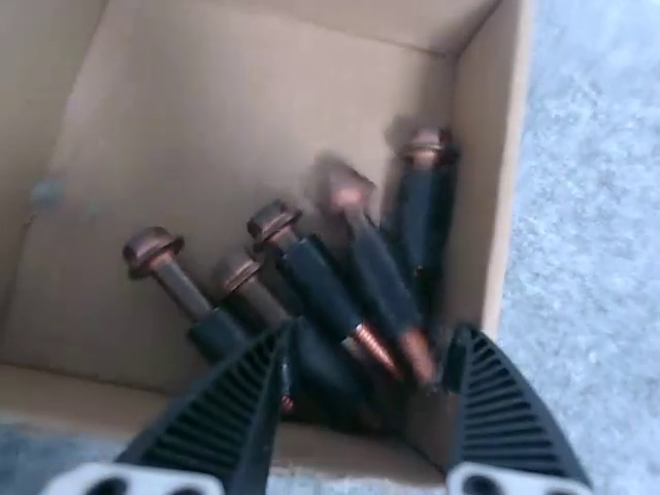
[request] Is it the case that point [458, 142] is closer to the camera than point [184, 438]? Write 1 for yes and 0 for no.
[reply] 0
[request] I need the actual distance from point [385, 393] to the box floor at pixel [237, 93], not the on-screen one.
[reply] about 122 millimeters
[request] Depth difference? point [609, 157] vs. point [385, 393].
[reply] about 34 millimeters
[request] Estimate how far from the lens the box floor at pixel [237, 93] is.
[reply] about 177 millimeters
